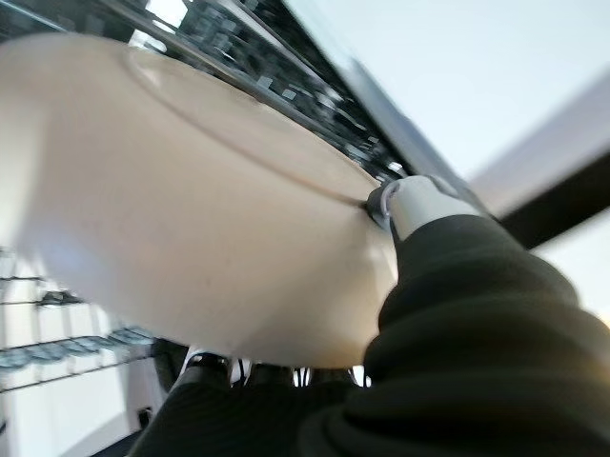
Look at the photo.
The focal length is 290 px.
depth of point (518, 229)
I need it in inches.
Estimated at 8 inches.
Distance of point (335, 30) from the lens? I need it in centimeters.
I'd say 28 centimeters.
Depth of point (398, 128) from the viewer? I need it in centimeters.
I'd say 25 centimeters.
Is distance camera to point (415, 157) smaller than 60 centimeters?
yes
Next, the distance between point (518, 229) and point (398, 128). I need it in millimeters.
Estimated: 117 millimeters.
